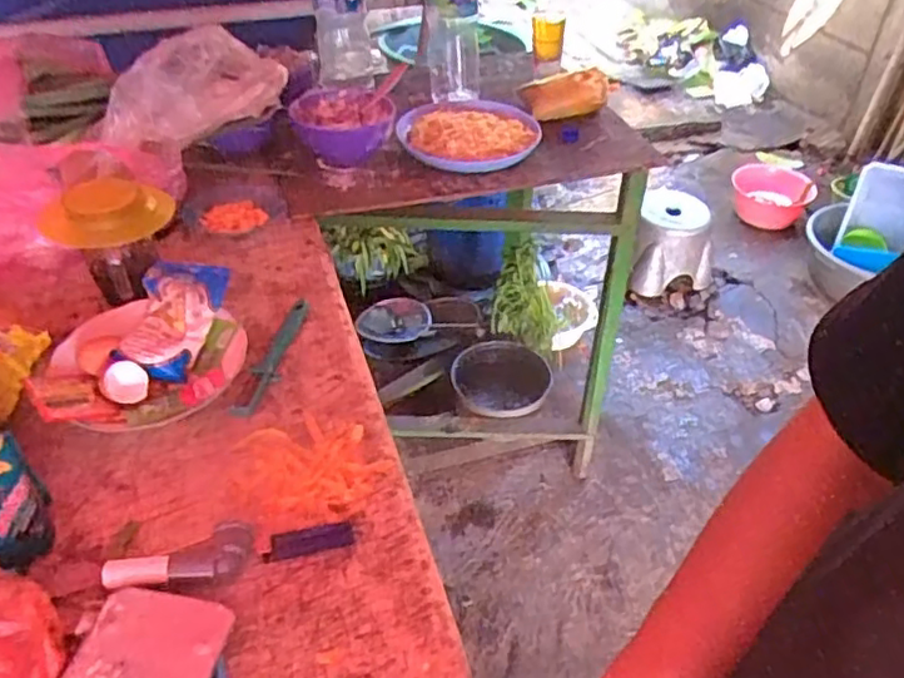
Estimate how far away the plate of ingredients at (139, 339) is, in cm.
72.7
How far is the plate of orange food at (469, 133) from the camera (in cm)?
113.9
